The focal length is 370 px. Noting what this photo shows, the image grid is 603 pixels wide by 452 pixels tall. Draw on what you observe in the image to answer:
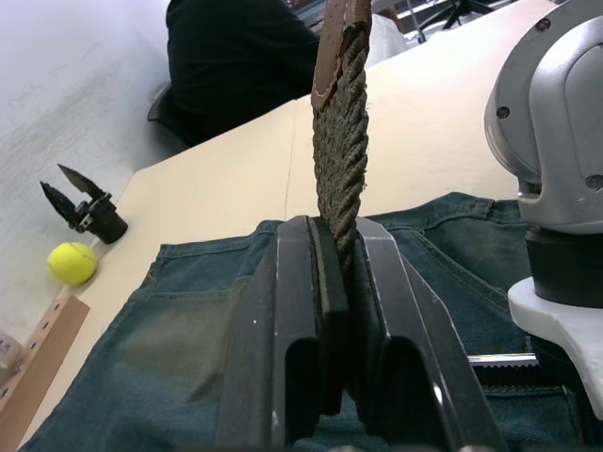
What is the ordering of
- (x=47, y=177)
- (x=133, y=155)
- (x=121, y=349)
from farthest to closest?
1. (x=133, y=155)
2. (x=47, y=177)
3. (x=121, y=349)

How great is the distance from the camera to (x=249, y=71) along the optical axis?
86.9 centimetres

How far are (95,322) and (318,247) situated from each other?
0.503 meters

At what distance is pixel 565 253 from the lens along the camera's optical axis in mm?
145

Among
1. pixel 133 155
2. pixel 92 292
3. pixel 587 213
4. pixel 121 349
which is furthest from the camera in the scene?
pixel 133 155

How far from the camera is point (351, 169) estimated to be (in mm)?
72

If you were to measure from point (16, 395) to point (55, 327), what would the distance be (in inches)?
3.36

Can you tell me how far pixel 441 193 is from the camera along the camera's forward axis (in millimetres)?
365

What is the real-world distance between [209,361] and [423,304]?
1.007 ft

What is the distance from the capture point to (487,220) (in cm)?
28.9

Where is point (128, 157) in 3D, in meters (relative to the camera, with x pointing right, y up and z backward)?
(-0.383, 0.149, -0.832)

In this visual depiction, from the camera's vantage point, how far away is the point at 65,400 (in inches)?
14.94

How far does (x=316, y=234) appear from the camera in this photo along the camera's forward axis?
0.078m

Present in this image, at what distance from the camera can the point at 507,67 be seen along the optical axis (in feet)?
0.496

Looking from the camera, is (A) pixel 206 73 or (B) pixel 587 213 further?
(A) pixel 206 73

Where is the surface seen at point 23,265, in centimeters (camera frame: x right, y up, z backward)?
(-41.9, -6.2, -56.0)

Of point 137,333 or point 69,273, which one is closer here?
point 137,333

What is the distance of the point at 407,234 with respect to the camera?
0.341m

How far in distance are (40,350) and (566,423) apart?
51.2 centimetres

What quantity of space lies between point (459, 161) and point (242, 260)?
25.7cm

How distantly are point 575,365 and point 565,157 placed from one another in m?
0.077

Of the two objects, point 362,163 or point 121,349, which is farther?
point 121,349

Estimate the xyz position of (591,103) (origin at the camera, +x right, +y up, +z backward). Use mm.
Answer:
(101, 42, -126)
